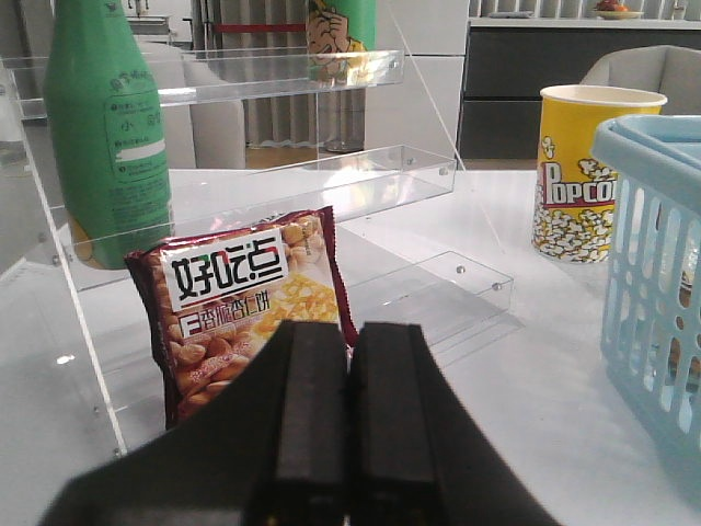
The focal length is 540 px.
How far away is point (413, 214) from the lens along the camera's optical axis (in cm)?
73.6

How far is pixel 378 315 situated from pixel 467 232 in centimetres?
23.2

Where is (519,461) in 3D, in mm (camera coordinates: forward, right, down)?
(338, 105, 139)

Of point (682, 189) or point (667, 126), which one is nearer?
point (682, 189)

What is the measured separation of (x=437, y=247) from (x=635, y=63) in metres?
1.287

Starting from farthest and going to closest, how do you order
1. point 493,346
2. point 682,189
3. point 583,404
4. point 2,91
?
point 493,346 > point 583,404 > point 2,91 > point 682,189

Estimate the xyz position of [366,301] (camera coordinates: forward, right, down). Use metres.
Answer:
(0.517, 0.014, 0.061)

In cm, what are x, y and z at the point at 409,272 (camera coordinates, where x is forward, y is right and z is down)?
(57.4, 6.2, 3.6)

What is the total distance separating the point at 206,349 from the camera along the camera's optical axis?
0.332 meters

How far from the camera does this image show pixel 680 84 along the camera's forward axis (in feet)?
4.925

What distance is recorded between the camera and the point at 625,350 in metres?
0.384

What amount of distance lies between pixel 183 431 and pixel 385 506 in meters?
0.029

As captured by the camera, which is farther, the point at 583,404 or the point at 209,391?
the point at 583,404

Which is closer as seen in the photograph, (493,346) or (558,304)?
(493,346)

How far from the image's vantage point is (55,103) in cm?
31.5

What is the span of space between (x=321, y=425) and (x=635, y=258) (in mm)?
335

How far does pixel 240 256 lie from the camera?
0.344 metres

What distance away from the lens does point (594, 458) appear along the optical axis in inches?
13.43

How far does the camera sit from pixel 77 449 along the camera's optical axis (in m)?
0.344

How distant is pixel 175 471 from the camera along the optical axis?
6.6 cm

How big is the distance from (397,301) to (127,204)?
27.0 cm

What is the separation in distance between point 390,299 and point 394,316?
0.030m

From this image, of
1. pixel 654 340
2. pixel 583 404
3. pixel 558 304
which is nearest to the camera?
pixel 654 340
